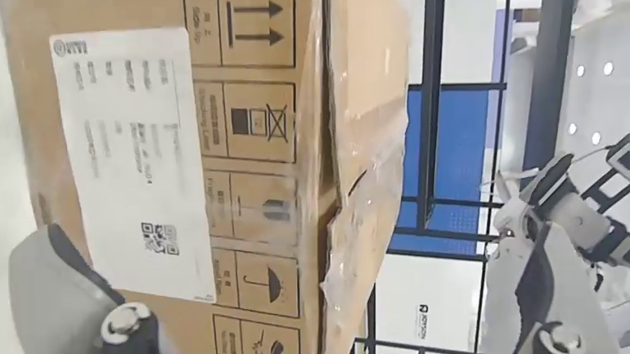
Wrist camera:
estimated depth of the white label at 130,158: 7.4 in.
